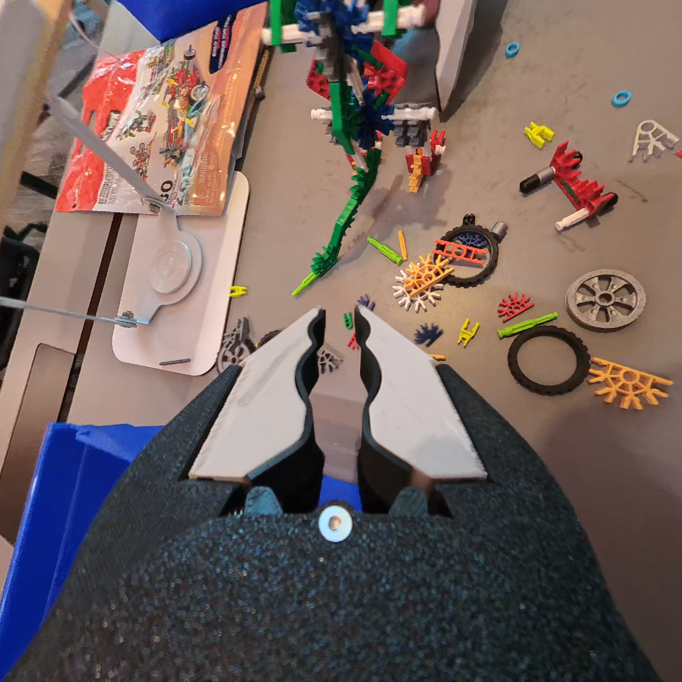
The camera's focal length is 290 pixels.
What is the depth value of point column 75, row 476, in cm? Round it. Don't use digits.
twenty-two centimetres
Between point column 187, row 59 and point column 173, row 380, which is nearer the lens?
point column 173, row 380
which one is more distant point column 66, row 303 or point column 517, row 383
point column 66, row 303
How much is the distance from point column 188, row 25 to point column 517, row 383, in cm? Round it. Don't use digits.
fifty-eight centimetres
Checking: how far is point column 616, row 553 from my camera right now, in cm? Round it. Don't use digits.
seventeen centimetres
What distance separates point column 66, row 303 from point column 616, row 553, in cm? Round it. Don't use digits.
sixty-two centimetres
